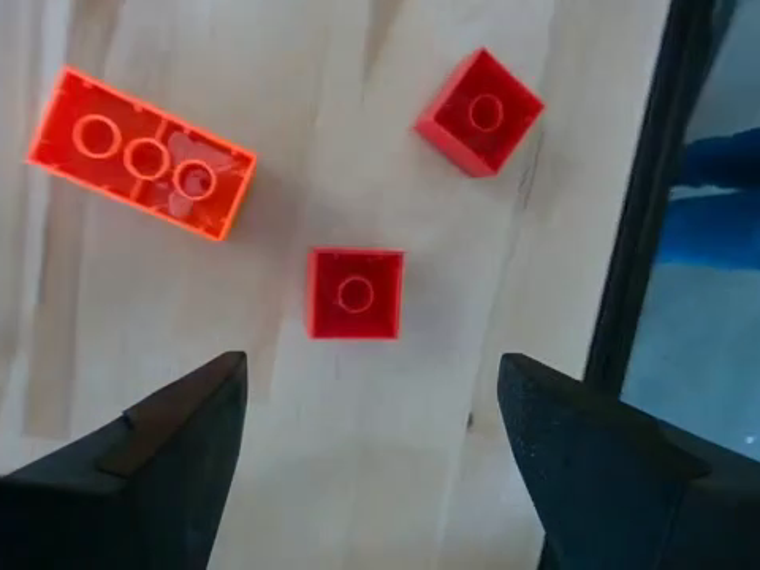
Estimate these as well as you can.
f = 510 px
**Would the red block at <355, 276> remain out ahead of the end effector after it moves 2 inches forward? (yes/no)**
yes

